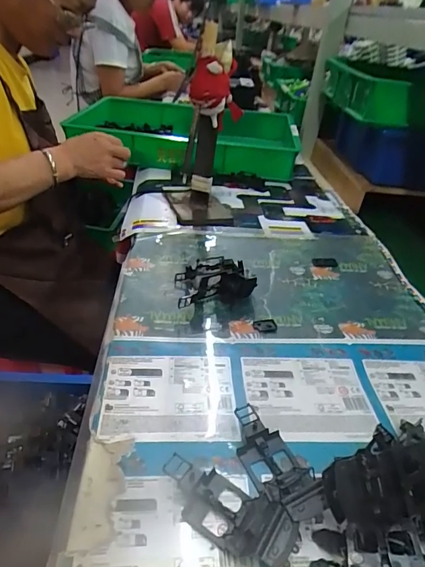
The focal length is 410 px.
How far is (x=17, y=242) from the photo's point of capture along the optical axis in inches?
29.12

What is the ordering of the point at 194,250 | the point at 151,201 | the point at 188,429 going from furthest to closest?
the point at 151,201 → the point at 194,250 → the point at 188,429

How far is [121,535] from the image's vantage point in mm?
308

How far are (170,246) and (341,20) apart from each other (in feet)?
2.977

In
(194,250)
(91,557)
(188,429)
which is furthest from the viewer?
(194,250)

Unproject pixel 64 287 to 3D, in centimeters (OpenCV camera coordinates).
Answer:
(-29.3, 0.7, 80.8)

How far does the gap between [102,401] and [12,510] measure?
0.581 feet

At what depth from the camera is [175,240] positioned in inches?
27.28

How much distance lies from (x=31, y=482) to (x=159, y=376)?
19.6 centimetres

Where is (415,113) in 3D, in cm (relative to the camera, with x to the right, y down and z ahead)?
(39.4, -33.0, 79.4)

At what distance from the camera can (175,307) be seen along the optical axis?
0.533m

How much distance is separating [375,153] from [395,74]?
344mm

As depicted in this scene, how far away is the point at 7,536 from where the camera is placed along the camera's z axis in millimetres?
438

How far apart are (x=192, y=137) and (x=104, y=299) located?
37.3cm

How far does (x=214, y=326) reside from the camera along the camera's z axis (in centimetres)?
52.1

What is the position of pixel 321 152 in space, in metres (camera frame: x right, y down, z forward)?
(0.303, -0.365, 1.141)

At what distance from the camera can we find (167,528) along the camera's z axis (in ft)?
1.040

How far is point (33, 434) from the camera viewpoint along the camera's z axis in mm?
516

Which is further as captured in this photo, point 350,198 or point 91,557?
point 350,198

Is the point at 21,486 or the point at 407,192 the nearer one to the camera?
the point at 21,486

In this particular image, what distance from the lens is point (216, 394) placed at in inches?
16.97

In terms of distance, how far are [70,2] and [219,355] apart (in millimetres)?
778

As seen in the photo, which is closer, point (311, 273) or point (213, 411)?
point (213, 411)
